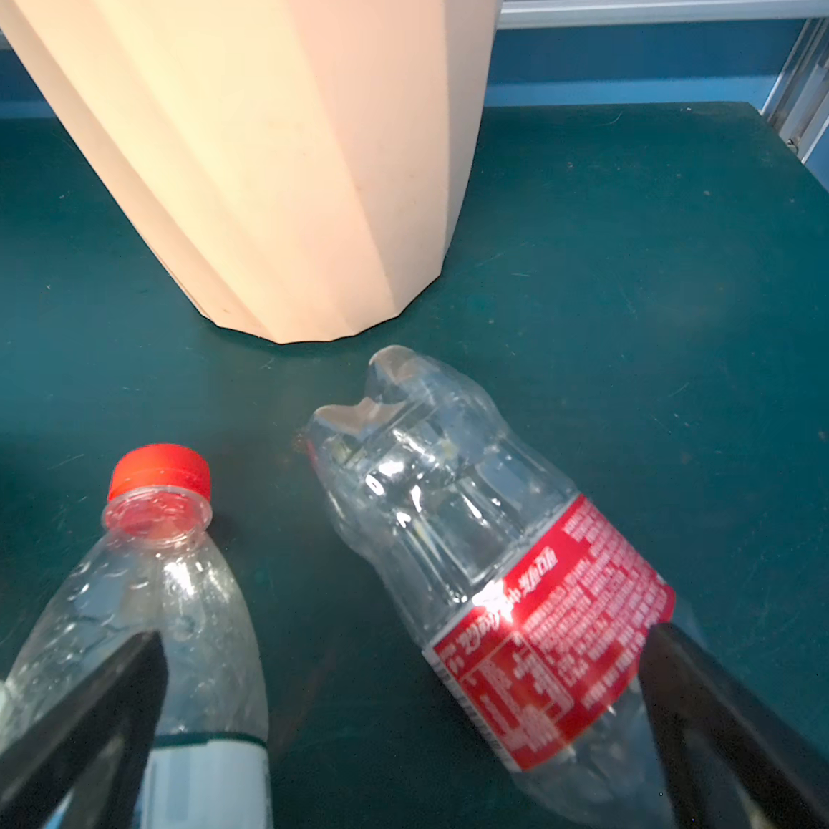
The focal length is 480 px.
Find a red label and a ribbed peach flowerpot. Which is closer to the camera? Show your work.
Red label: pixel (563, 633), depth ≈ 10.5 cm
Ribbed peach flowerpot: pixel (275, 147), depth ≈ 14.6 cm
Compare the depths: 10.5 < 14.6
Closer: red label
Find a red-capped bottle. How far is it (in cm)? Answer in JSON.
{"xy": [155, 550], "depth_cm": 13.5}
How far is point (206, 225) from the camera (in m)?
0.172
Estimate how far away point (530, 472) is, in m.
0.126
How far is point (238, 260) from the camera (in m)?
0.185
